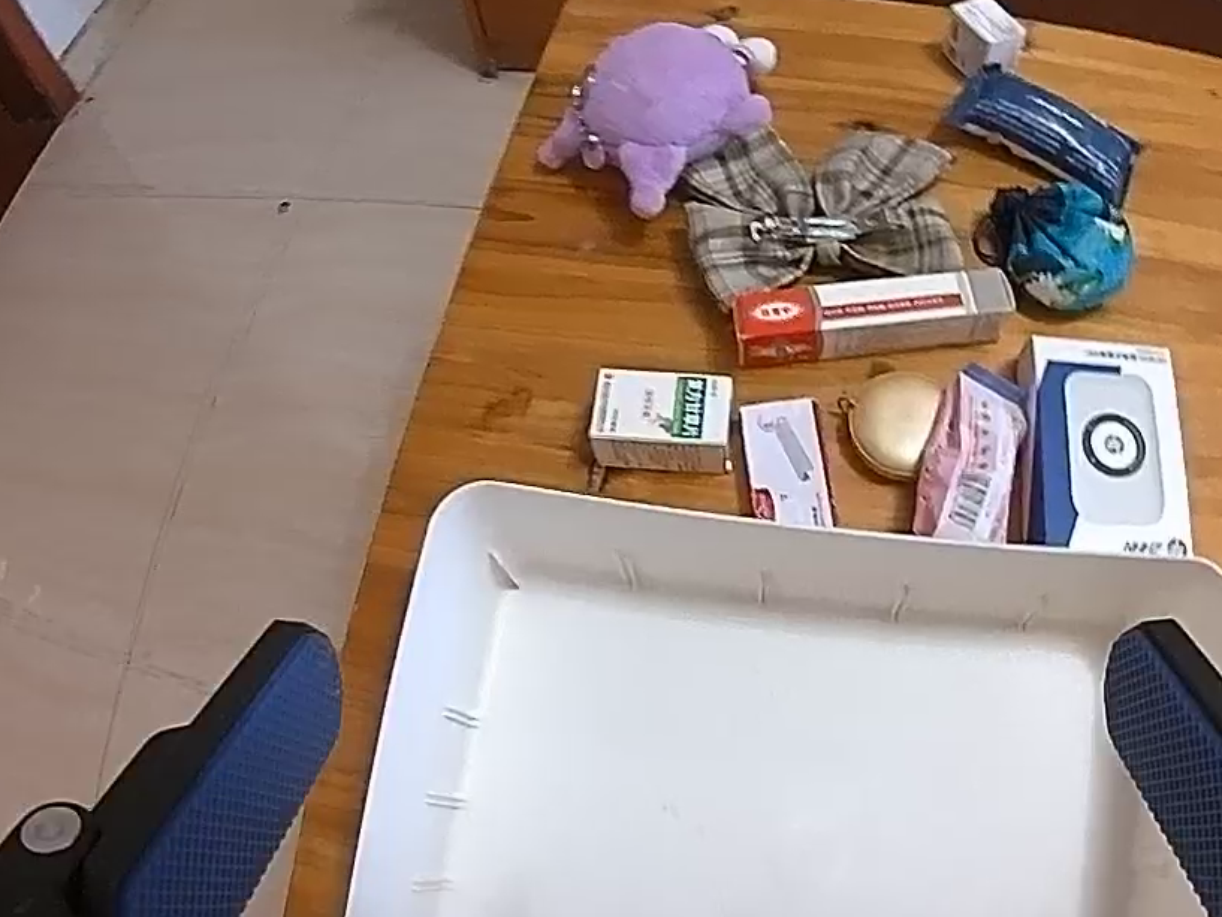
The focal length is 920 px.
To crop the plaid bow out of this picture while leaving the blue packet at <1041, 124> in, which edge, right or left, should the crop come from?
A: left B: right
A: left
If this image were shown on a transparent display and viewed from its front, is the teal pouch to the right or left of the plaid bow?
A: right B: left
A: right
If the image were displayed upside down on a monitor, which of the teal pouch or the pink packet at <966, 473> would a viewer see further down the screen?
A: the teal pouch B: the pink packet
A: the teal pouch
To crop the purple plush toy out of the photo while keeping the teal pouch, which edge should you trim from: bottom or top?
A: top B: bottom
A: top
